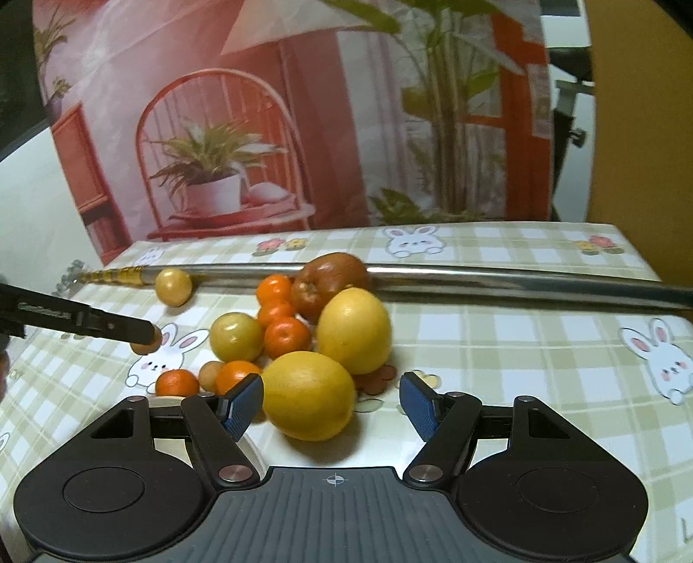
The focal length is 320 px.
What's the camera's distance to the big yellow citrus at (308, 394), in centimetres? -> approximately 18.0 centimetres
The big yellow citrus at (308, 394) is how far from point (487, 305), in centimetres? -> approximately 18.6 centimetres
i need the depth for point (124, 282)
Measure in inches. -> approximately 17.6 inches
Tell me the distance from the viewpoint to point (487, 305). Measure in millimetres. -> approximately 271 millimetres
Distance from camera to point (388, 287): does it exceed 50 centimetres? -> nope
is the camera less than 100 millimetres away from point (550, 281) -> nope
